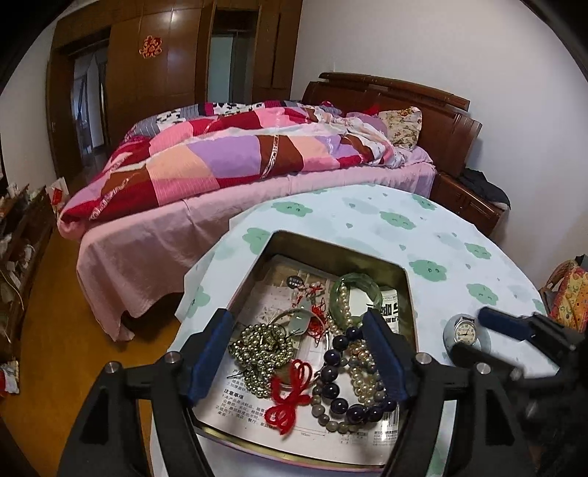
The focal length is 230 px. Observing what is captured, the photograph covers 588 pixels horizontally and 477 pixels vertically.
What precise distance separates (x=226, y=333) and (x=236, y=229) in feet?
0.719

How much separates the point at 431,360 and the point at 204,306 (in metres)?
0.198

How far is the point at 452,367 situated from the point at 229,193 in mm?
731

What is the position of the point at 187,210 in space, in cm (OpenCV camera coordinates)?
(-33.0, -13.0, 62.4)

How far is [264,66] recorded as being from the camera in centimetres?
232.5

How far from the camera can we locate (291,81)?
8.990 feet

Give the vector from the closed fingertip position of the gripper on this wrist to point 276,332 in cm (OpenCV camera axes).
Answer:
(-1.6, 3.1, 4.8)

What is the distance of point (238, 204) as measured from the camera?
2.305 ft

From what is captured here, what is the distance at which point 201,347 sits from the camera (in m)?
0.081

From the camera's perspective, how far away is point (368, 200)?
0.413 m

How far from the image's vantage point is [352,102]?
1.792m

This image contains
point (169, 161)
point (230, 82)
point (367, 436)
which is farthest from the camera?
point (230, 82)

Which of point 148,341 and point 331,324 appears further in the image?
point 148,341

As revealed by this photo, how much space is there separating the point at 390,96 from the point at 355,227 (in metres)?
1.883

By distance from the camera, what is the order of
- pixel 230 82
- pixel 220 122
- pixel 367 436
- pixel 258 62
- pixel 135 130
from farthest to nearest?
pixel 230 82 → pixel 258 62 → pixel 135 130 → pixel 220 122 → pixel 367 436

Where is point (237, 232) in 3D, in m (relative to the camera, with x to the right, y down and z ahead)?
(-0.079, -0.027, 0.296)

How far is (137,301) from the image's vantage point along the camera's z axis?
0.632 metres

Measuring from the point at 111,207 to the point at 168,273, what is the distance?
0.976 ft

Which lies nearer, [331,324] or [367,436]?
[367,436]

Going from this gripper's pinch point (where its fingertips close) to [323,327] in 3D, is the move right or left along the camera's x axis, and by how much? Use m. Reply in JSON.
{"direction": "right", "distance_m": 0.025}

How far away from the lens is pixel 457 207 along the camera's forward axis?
118.9 centimetres

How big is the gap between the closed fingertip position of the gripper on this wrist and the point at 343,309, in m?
0.086

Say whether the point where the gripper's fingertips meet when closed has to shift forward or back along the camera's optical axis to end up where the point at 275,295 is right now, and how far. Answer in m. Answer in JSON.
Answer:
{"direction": "forward", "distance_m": 0.094}

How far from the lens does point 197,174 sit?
63.9 centimetres

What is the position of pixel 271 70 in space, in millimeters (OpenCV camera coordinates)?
(-357, -2597, 2436)

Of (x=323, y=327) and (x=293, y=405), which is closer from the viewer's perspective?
(x=293, y=405)

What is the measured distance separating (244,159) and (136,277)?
54.3 cm
